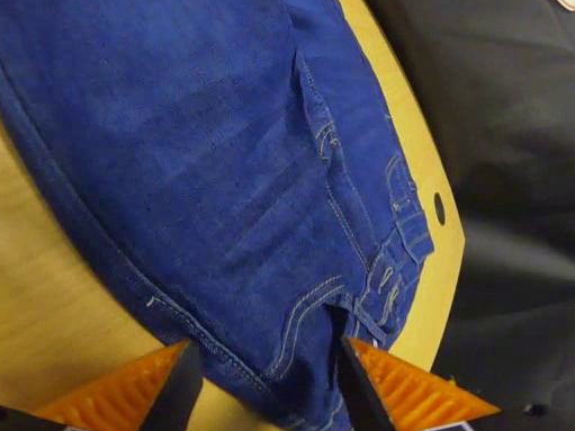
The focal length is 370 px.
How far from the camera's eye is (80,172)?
0.374 ft

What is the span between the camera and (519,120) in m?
0.496

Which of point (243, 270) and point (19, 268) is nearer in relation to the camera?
point (19, 268)

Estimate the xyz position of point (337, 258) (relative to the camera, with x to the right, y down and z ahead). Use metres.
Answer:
(0.032, 0.031, 0.228)

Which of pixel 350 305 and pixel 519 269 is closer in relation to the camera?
pixel 350 305

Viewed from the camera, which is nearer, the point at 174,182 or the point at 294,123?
the point at 174,182

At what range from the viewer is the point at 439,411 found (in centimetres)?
8.8

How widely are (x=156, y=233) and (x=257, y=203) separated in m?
0.061

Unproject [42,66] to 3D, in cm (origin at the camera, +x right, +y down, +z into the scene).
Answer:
(-9.2, -6.2, 10.1)

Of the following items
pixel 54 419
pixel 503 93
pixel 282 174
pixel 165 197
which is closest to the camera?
pixel 54 419

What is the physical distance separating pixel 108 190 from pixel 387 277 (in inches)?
9.09

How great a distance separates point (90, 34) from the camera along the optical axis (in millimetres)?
116

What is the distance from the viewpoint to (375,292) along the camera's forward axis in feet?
0.857

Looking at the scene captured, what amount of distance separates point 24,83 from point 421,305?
41.7 centimetres

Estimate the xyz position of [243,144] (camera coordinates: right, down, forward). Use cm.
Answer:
(-2.2, -4.1, 18.0)

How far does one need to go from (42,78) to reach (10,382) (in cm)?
12.5

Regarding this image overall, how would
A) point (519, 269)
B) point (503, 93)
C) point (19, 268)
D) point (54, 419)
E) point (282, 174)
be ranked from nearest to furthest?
point (54, 419) → point (19, 268) → point (282, 174) → point (503, 93) → point (519, 269)

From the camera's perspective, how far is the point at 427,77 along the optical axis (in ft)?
1.803

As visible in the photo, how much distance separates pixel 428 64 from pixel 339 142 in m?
0.411

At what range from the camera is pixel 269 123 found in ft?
0.649

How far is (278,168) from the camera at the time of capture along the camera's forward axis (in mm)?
199

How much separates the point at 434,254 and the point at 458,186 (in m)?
0.263

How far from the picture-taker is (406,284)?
0.317 m
